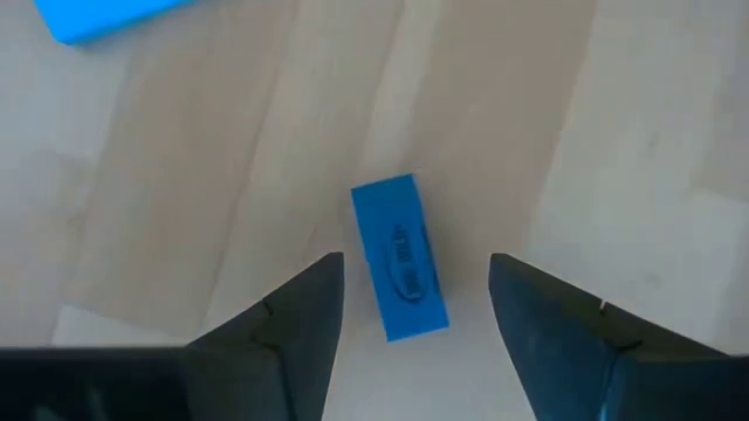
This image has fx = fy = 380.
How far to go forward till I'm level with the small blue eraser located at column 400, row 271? 1.1 cm
